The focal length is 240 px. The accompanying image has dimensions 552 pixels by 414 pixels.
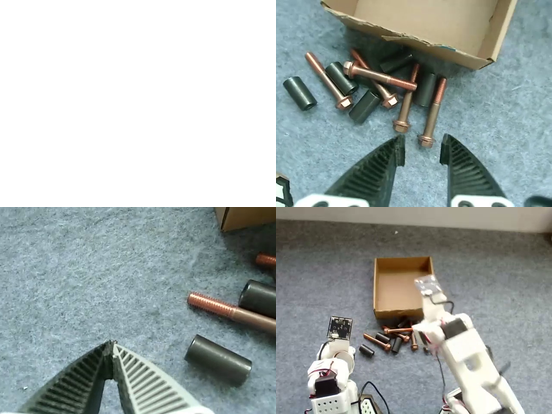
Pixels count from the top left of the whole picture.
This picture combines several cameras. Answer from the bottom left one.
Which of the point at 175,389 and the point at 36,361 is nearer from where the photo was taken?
the point at 175,389

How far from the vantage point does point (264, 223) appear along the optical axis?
0.551 ft

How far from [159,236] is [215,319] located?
74mm

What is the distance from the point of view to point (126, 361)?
11.4cm

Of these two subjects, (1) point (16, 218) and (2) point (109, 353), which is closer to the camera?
(2) point (109, 353)

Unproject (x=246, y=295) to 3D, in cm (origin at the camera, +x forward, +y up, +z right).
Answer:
(14.6, 0.9, 6.5)

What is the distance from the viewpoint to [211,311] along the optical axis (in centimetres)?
15.7

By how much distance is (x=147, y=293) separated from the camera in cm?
17.2

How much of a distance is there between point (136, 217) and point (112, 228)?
2.0cm

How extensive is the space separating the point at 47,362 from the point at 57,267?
0.07m

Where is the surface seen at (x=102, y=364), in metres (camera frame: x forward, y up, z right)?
(0.113, -0.026, -0.017)

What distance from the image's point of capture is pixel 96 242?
0.619ft

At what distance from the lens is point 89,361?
0.363 feet

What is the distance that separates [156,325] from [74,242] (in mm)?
96

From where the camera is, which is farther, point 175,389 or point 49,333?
point 49,333

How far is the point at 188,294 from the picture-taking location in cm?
16.7

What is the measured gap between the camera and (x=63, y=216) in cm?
20.0
